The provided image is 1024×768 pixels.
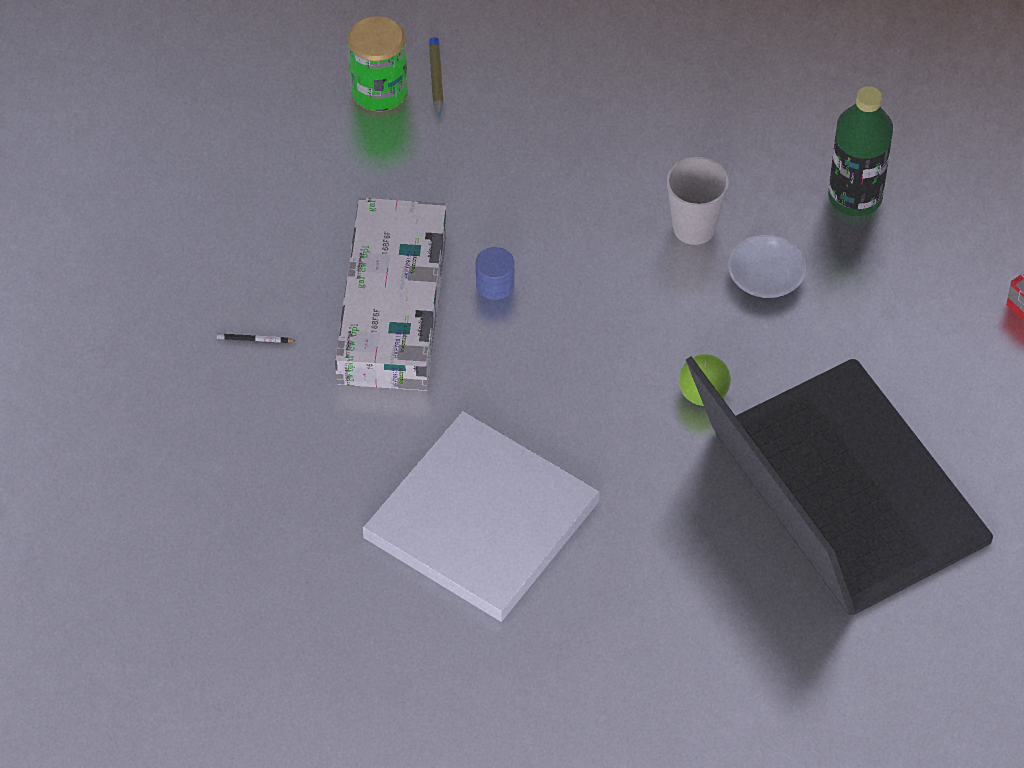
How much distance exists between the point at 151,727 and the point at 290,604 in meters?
0.221

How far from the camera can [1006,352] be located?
386.3 centimetres

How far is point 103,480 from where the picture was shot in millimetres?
3766

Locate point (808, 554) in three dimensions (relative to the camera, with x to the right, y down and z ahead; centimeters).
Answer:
(34.5, 19.9, 366.3)

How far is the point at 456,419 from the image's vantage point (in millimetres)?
3782

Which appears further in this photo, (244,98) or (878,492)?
(244,98)

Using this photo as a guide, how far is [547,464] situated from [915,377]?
1.551 ft

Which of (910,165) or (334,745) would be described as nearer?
(334,745)

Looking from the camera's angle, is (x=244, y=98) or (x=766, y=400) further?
(x=244, y=98)

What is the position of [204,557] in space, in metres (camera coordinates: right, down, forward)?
(-0.362, 0.204, 3.705)

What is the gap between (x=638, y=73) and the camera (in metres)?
4.117

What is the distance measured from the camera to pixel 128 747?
3564 mm

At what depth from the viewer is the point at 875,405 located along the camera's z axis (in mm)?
3806

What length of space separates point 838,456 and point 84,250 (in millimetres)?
983

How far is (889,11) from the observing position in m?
4.174

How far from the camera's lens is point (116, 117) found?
408.0cm

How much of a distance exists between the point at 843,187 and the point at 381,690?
0.891m
